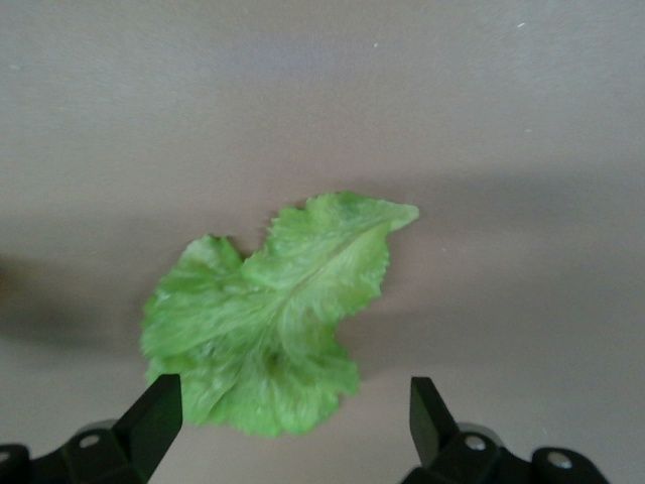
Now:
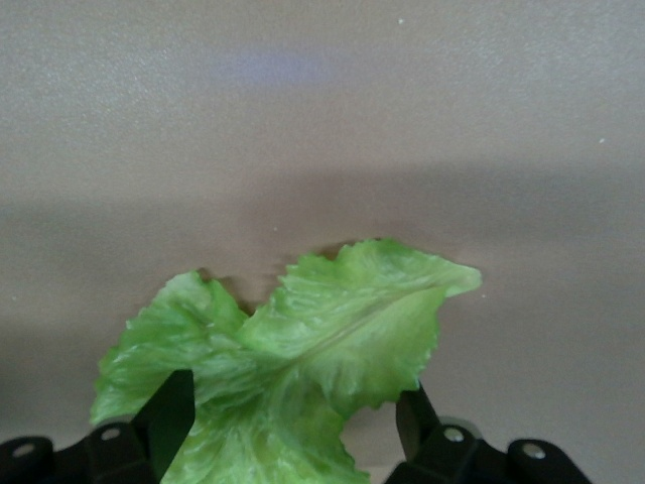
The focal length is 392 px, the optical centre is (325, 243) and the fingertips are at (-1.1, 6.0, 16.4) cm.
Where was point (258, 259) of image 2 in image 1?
[253, 217]
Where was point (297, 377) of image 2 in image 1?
[293, 305]
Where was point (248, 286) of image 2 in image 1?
[246, 239]
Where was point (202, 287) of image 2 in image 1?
[212, 250]
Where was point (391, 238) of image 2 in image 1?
[347, 191]
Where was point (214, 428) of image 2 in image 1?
[233, 353]
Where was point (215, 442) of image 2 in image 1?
[235, 363]
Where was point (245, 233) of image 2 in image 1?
[243, 199]
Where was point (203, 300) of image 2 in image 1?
[213, 261]
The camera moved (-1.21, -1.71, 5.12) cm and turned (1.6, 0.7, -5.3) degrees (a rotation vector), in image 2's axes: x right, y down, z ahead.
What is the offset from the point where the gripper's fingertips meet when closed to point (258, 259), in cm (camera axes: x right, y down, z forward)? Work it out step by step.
Same point in image 1: (253, 217)
Lens distortion: small
Corrected for the turn = (253, 217) rotated by (-1.6, -0.7, 5.3) degrees = (250, 221)
Shift in y = 221 - 259 = -38 px
Pixels from centre = 221 - 243 = -22 px
Depth = (focal length * move down - pixels from centre * move ahead) / shift = (392 * (-1.71) - (-22) * 5.12) / (-38) = (-670.32 - (-112.64)) / (-38) = -557.68 / (-38) = 14.7 cm
Right of the camera = (x - centre x) * depth / focal length = (258 - 325) * 14.7 / 392 = -2.5 cm
Down from the camera = (y - centre y) * depth / focal length = (259 - 243) * 14.7 / 392 = 0.6 cm
From the fingertips = (right, down, depth) - fingertips = (-2.5, 0.6, 14.7) - (-1.1, 6.0, 16.4) = (-1.4, -5.4, -1.7) cm
Between the fingers? no
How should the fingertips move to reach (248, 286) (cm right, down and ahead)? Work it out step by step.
Same point in image 1: (246, 239)
Lens distortion: small
Corrected for the turn = (246, 239) rotated by (-1.6, -0.7, 5.3) degrees = (241, 242)
Shift in y = 242 - 286 = -44 px
Pixels from centre = 242 - 243 = -1 px
Depth = (focal length * move down - pixels from centre * move ahead) / shift = (392 * (-1.71) - (-1) * 5.12) / (-44) = (-670.32 - (-5.12)) / (-44) = -665.2 / (-44) = 15.1 cm
Right of the camera = (x - centre x) * depth / focal length = (248 - 325) * 15.1 / 392 = -3.0 cm
Down from the camera = (y - centre y) * depth / focal length = (286 - 243) * 15.1 / 392 = 1.7 cm
From the fingertips = (right, down, depth) - fingertips = (-3.0, 1.7, 15.1) - (-1.1, 6.0, 16.4) = (-1.9, -4.3, -1.3) cm
Between the fingers? no
